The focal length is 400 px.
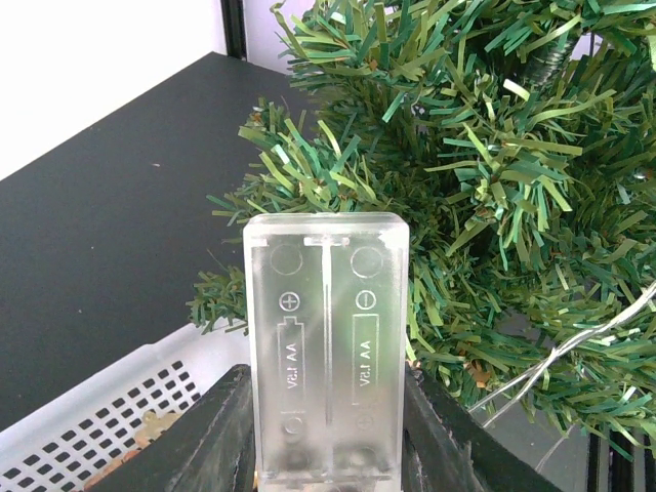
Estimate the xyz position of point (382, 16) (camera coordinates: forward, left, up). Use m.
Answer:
(0.106, -0.014, 0.061)

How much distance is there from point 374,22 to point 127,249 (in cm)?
41.8

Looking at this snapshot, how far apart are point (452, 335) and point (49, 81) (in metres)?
0.60

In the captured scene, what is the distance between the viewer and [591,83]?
0.382 ft

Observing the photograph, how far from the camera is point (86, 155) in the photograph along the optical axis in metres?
0.54

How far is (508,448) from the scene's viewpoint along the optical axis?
343 mm

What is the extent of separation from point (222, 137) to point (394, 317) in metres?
0.56

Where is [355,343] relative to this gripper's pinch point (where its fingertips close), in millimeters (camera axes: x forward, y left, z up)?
(-14, -5, 14)

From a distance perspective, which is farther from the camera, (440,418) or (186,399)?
(186,399)

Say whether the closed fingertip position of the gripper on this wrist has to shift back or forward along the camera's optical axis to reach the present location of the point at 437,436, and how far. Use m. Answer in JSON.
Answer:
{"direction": "back", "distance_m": 0.030}

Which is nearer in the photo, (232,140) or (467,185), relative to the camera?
(467,185)

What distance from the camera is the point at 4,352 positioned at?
0.36 meters

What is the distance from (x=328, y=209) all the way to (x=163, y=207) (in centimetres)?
43.4

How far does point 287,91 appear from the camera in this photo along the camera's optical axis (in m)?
0.68

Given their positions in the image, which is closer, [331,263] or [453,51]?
[331,263]

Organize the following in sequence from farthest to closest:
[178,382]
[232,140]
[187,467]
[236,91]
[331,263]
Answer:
[236,91]
[232,140]
[178,382]
[331,263]
[187,467]

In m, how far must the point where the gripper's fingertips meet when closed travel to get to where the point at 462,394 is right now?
0.07

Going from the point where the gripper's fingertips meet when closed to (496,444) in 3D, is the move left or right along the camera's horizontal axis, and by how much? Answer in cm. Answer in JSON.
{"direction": "right", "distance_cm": 2.4}

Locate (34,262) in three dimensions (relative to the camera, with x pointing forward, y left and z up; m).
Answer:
(0.427, 0.316, -0.015)

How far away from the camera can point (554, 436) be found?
13.88 inches

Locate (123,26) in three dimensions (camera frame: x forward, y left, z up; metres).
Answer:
(0.573, 0.296, 0.321)

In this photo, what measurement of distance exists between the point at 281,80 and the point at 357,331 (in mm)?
702

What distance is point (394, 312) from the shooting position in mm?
82

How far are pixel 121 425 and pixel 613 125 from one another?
31.1 centimetres

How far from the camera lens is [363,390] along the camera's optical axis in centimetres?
8.4

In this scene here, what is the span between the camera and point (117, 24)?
1.848ft

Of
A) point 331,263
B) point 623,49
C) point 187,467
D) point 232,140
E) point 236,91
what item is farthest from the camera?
point 236,91
